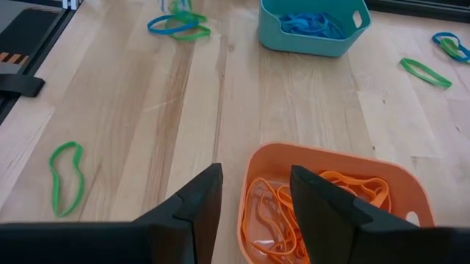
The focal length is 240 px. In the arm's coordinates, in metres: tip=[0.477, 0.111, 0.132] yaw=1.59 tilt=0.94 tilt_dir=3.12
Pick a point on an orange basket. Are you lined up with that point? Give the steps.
Orange basket: pixel (280, 155)
Spot straight below the gripper: (244, 216)
Error right in the picture ≈ 0.034 m
Error up in the picture ≈ 0.058 m
Picture right, in the arm's axes = (cos(yaw), sin(yaw)) = (cos(1.59), sin(1.59)) = (-0.019, 1.000)
Picture up, in the arm's axes = (-sin(yaw), cos(yaw)) = (-1.000, -0.019)
Move = error right × picture right + error up × picture up = 0.034 × (-0.019, 1.000) + 0.058 × (-1.000, -0.019) = (-0.059, 0.033) m
Goal = tip + move = (0.477, 0.111) + (-0.059, 0.033) = (0.418, 0.144) m
Distance to move = √((-0.059)² + 0.033²) = 0.068 m
Lined up (within 0.02 m)? 0.068 ≥ 0.02, so no
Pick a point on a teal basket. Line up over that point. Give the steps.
Teal basket: pixel (277, 40)
Spot straight below the gripper: (244, 216)
Error right in the picture ≈ 0.054 m
Error up in the picture ≈ 0.249 m
Picture right, in the arm's axes = (cos(yaw), sin(yaw)) = (cos(1.59), sin(1.59)) = (-0.019, 1.000)
Picture up, in the arm's axes = (-sin(yaw), cos(yaw)) = (-1.000, -0.019)
Move = error right × picture right + error up × picture up = 0.054 × (-0.019, 1.000) + 0.249 × (-1.000, -0.019) = (-0.250, 0.049) m
Goal = tip + move = (0.477, 0.111) + (-0.250, 0.049) = (0.227, 0.160) m
Distance to move = √((-0.250)² + 0.049²) = 0.255 m
Lined up to begin with (within 0.02 m)? 0.255 ≥ 0.02, so no
